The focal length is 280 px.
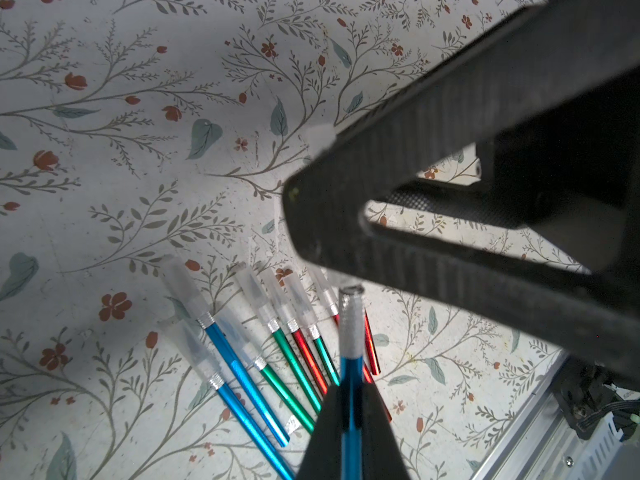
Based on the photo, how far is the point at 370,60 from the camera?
27.5 cm

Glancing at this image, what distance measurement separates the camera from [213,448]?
0.189 m

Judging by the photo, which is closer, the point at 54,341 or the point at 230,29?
the point at 54,341

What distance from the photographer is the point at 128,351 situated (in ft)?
0.604

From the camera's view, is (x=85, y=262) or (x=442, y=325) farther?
(x=442, y=325)

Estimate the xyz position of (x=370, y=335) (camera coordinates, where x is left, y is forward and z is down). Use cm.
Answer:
(-4.3, 22.5, 7.4)

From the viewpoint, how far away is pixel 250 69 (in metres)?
0.236

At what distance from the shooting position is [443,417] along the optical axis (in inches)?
9.42

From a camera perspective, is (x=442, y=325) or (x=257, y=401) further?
(x=442, y=325)

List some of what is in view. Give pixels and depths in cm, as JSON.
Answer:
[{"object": "blue carving knife", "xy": [351, 369], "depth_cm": 8.7}]

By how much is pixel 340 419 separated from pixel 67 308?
184 mm

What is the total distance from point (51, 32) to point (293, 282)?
0.220 meters

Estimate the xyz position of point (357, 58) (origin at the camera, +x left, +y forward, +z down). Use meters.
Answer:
(-0.038, 0.271, -0.167)

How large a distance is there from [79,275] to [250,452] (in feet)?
0.498

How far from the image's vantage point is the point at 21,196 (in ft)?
0.596

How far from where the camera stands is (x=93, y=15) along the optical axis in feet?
0.684

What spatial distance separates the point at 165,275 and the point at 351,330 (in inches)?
6.12

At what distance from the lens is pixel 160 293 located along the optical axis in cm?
19.4
